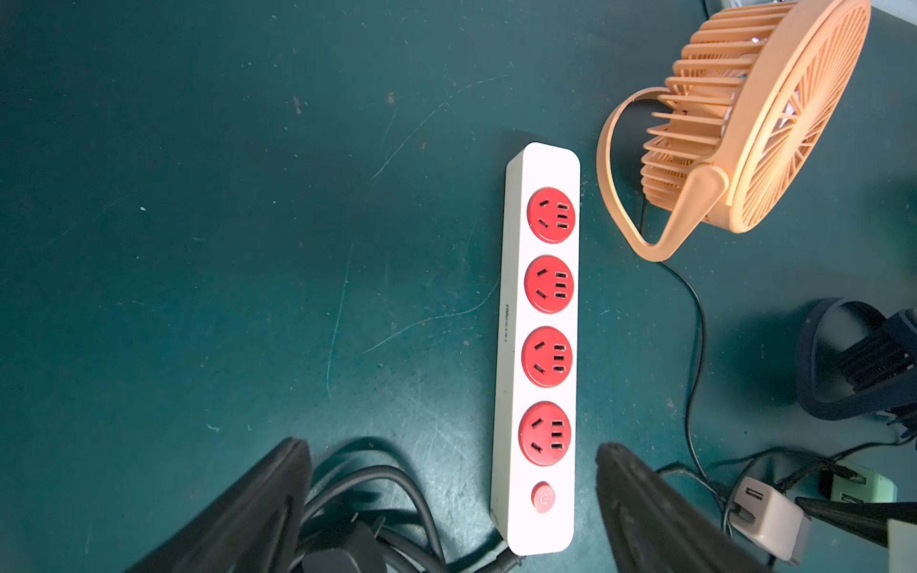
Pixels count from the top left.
Seen from the camera, does reaching the orange desk fan seen at 743,124 from its left put the hand between the power strip seen at 544,347 and the orange desk fan seen at 743,124?
Yes.
From the camera's view, is the claim 'the power strip seen at 544,347 is not right of the orange desk fan seen at 743,124' mistaken?
No.
Were the photo printed and hung upside down on a wall, which of the power strip seen at 544,347 or the orange desk fan seen at 743,124 would be seen nearer the ceiling?
The power strip.
